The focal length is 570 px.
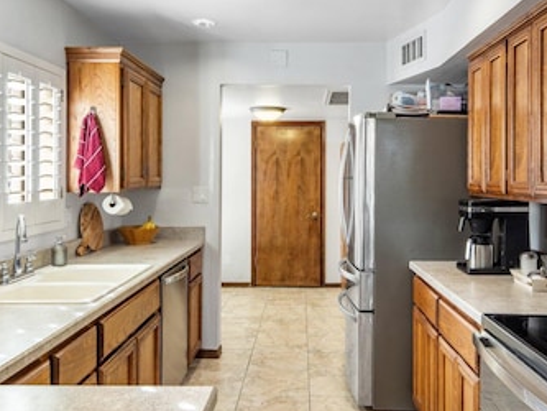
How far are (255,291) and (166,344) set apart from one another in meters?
3.76

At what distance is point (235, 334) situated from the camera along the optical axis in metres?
5.08

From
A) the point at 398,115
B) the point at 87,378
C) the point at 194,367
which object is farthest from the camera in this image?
the point at 194,367

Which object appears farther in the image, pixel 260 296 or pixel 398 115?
pixel 260 296

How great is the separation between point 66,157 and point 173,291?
102cm

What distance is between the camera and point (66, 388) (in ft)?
4.45

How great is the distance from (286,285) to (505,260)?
4.59 metres

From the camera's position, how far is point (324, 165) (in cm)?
731

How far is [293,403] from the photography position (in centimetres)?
341

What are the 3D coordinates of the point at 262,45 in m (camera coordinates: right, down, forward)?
(-0.08, -1.21, 4.37)

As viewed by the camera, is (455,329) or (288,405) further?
(288,405)

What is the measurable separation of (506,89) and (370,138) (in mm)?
852

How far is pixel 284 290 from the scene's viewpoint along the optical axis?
7123 millimetres

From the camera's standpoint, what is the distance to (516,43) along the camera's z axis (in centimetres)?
250

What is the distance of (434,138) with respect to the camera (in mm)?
3236

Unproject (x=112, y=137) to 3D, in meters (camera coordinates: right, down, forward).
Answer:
(-0.95, -0.40, 3.47)

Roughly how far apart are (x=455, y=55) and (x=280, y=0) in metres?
1.09

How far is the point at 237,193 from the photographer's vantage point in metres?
7.40

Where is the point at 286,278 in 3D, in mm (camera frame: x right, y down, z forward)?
(178, 942, 7331)

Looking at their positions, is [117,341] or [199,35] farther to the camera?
[199,35]

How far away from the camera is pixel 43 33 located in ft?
10.6

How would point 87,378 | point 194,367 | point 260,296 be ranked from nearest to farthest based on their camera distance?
point 87,378 < point 194,367 < point 260,296

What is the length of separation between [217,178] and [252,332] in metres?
1.55
